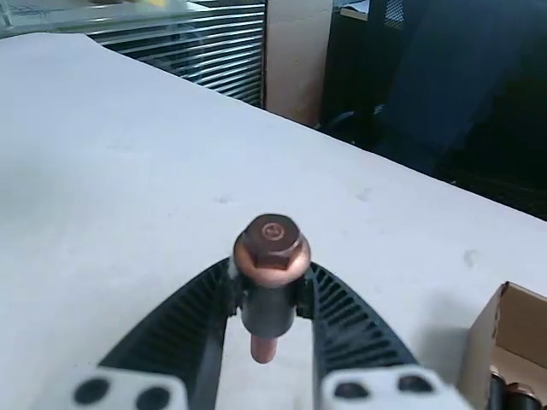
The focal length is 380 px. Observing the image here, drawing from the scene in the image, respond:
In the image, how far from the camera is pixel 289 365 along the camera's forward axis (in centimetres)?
22.9

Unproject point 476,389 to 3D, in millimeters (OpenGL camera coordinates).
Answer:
(98, -93, -195)

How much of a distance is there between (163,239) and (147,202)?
5.2cm

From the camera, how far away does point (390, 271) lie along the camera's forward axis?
309 millimetres

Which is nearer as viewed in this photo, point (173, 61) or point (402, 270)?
point (402, 270)

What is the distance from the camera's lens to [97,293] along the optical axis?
0.825 ft

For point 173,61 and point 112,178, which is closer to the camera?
point 112,178

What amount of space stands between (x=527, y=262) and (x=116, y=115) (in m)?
0.461

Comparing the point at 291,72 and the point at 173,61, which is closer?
the point at 173,61

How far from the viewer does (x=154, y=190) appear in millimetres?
351

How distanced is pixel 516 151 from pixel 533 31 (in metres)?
0.198

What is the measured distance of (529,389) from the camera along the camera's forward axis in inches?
8.40

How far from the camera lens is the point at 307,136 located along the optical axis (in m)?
0.491

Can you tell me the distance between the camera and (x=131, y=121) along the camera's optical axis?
1.495 feet

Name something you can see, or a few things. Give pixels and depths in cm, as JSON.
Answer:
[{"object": "bolt", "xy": [271, 243], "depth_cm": 11.3}, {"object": "dark sleeve", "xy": [269, 312], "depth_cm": 12.3}]

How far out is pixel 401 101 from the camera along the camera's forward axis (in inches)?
18.67

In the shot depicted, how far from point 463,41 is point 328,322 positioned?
1.410 ft

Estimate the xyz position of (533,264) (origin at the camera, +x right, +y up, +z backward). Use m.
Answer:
(0.223, -0.052, -0.343)
